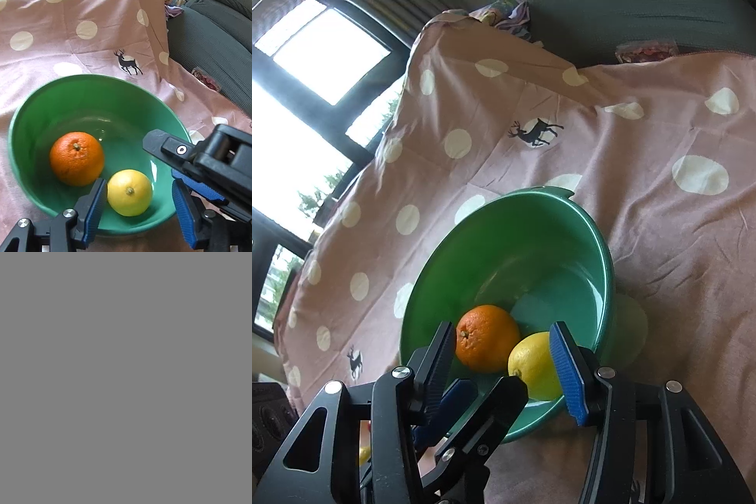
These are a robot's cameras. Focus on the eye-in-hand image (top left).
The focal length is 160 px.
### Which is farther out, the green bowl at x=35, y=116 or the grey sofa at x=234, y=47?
the grey sofa

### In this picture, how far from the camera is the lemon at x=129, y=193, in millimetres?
approximately 133 millimetres

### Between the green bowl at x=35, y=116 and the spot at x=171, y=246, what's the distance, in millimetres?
approximately 219 millimetres

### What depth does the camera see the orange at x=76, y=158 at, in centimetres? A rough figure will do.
approximately 15 centimetres

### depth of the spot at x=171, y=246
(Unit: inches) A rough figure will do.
approximately 6 inches

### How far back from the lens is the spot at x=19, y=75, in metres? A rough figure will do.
approximately 0.27 metres

